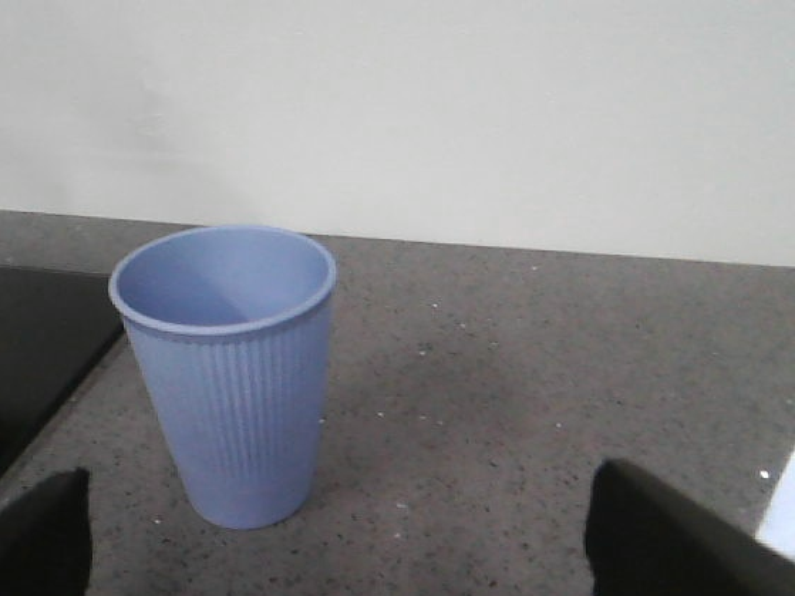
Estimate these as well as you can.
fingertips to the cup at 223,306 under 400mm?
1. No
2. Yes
2. Yes
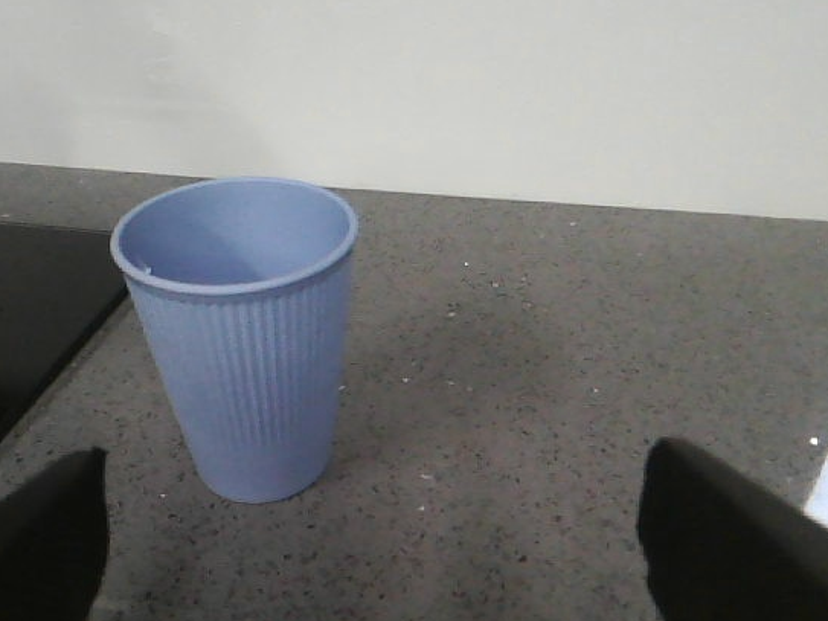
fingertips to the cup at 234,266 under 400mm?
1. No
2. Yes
2. Yes
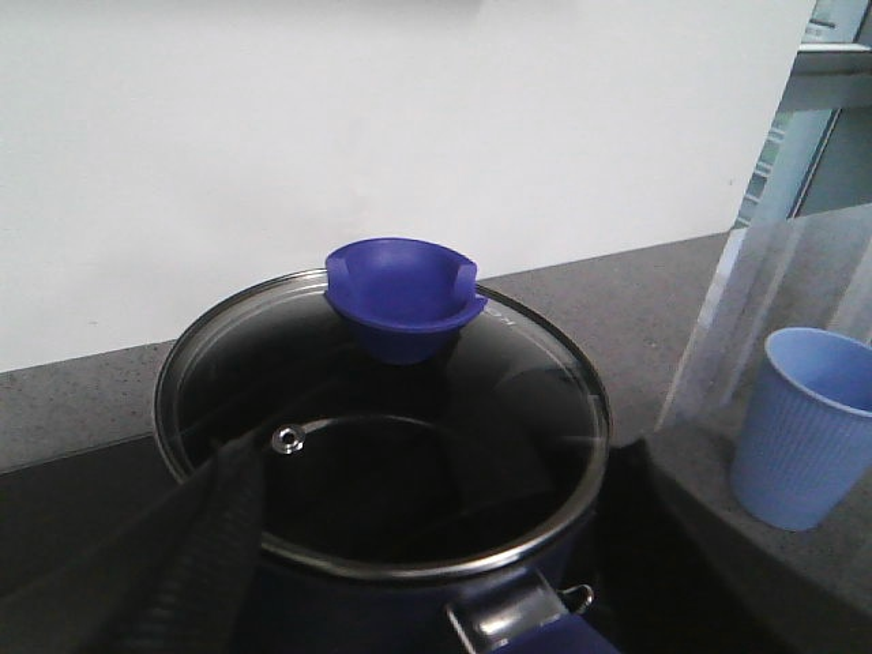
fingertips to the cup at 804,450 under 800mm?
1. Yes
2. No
1. Yes
